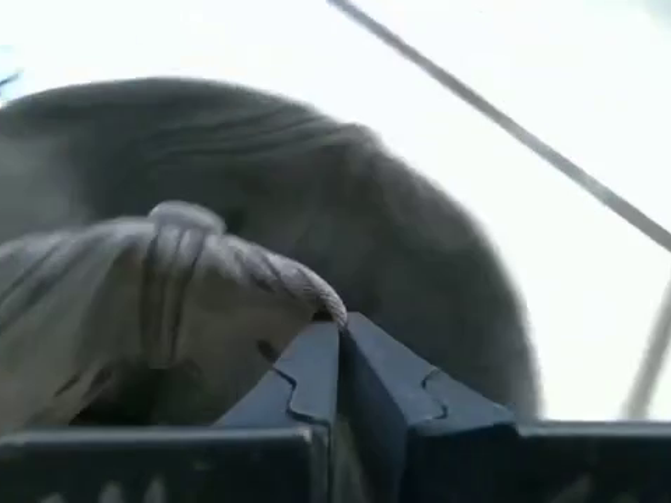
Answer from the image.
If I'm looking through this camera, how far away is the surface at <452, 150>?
4.8 feet
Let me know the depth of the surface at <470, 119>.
5.0 feet
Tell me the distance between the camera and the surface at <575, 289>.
4.5 feet
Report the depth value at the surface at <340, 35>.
5.0 feet
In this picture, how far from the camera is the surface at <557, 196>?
4.8 feet
